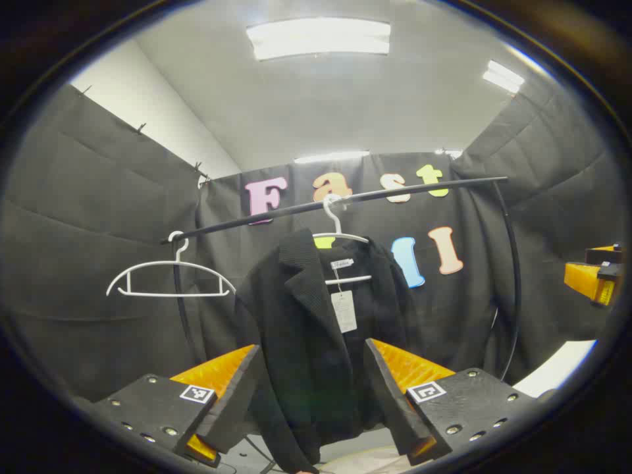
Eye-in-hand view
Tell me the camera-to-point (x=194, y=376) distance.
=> approx. 7.8cm
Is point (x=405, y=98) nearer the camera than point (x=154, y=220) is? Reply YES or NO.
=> NO
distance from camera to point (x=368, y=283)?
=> approx. 43.0cm
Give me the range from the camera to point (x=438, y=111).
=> approx. 169.4cm
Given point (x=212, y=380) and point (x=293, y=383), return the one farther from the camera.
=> point (x=293, y=383)
